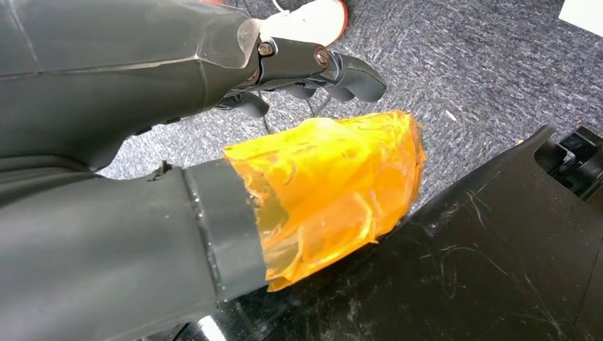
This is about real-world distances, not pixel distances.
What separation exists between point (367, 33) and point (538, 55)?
348 mm

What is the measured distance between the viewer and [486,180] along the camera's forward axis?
0.119 meters

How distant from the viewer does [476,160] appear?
601 millimetres

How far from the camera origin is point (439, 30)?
25.20 inches

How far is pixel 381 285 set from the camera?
7.8 centimetres

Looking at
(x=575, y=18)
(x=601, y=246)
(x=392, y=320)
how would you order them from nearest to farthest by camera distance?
(x=392, y=320), (x=601, y=246), (x=575, y=18)

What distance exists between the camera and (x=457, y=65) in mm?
621

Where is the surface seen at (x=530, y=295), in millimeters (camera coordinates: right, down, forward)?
(65, 35, 87)

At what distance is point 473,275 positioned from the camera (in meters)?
0.086

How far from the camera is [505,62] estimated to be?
1.876 ft

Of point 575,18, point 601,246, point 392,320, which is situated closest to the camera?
point 392,320

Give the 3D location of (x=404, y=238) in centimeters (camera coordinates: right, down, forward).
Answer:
(3.0, 1.9, 9.0)

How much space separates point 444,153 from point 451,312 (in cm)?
61.8

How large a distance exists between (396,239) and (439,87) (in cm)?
64.3

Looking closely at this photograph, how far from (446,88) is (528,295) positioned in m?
0.632

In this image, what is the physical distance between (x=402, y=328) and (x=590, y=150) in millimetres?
178

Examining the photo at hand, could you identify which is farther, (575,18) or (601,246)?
(575,18)

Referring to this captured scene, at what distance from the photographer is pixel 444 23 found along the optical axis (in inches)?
24.95

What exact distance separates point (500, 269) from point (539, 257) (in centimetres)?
1.9

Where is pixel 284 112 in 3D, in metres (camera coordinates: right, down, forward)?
(-0.051, -0.174, 0.893)

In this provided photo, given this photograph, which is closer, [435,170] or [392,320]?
[392,320]

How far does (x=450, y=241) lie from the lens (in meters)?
0.092

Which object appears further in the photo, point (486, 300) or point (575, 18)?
point (575, 18)
